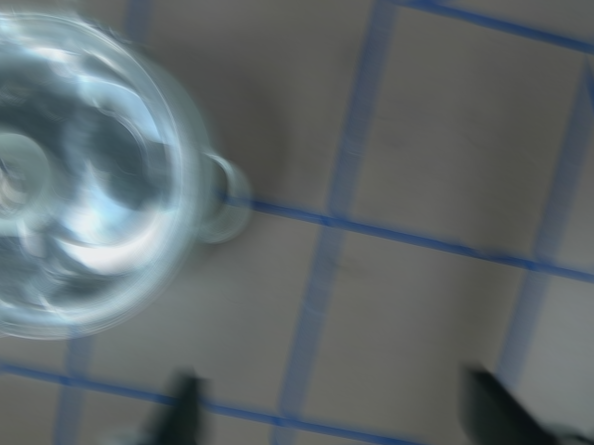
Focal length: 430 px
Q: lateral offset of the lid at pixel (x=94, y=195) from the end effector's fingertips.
20 centimeters to the left or so.

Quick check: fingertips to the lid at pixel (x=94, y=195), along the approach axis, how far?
Looks like 23 centimeters.

